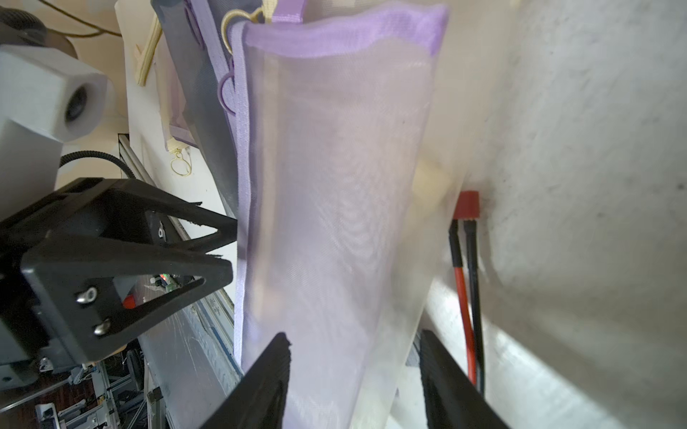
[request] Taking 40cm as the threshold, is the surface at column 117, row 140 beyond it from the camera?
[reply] yes
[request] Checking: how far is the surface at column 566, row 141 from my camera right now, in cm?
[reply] 8cm
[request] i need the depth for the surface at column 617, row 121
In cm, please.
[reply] 7cm
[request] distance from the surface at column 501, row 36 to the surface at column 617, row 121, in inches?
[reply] 2in
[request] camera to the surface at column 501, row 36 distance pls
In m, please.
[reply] 0.09m
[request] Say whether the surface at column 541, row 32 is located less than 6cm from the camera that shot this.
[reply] no
